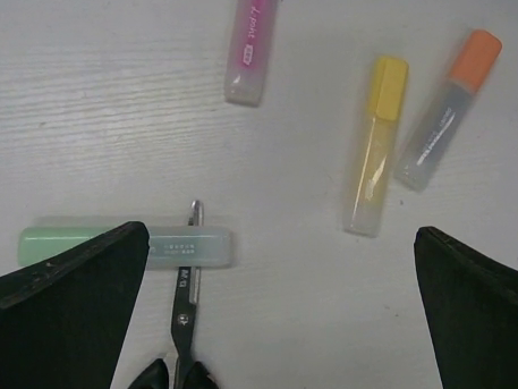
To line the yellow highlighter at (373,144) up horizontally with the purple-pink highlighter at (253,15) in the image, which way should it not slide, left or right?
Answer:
right
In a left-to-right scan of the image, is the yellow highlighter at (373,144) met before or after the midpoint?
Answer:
after
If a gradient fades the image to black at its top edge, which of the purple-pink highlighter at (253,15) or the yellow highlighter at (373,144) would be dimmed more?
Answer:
the purple-pink highlighter
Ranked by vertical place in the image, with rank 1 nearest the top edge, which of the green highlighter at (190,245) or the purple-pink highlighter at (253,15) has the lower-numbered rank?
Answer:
the purple-pink highlighter
